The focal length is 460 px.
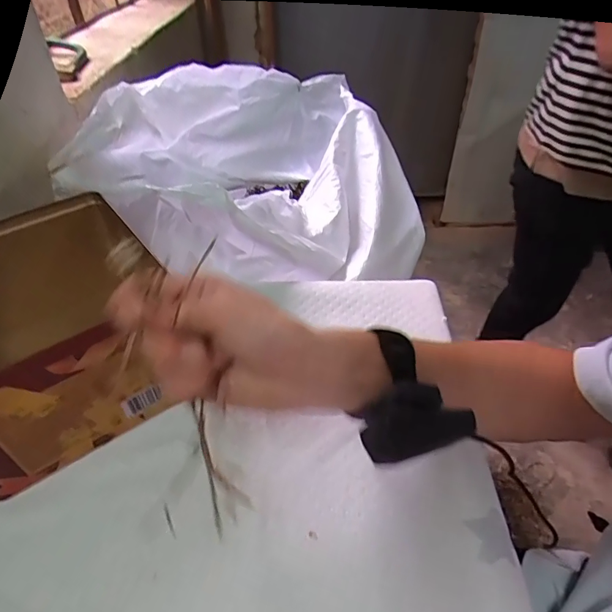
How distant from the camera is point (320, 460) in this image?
361 mm

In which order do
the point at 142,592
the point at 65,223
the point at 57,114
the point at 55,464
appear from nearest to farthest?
the point at 142,592 → the point at 55,464 → the point at 65,223 → the point at 57,114

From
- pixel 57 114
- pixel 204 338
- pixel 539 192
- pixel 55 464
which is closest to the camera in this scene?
pixel 204 338

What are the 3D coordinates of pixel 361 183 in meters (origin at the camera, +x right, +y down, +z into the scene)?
(0.081, -0.180, 0.670)

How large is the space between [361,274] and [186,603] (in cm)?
40.0

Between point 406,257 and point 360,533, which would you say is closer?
point 360,533

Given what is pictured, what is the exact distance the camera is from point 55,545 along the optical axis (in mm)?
318

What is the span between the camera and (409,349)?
0.306 meters

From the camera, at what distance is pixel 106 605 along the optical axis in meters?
0.290

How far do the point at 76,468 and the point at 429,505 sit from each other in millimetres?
272

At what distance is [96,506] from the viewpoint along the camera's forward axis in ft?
1.106

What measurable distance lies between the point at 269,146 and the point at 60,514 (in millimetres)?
710

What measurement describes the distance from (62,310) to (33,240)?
3.57 inches

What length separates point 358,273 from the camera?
58.6 centimetres

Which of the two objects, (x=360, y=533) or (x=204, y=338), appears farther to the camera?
(x=360, y=533)

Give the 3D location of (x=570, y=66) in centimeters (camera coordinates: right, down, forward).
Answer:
(38.1, -34.6, 65.8)

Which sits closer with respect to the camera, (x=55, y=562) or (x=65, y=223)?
(x=55, y=562)

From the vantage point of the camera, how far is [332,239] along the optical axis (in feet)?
2.007

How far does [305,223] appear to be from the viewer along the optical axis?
643 mm

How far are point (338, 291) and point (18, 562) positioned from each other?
35.2 centimetres

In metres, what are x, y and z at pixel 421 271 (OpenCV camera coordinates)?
(0.434, -0.130, 1.718)

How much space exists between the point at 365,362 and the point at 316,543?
0.135 meters

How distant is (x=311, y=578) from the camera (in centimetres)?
29.9
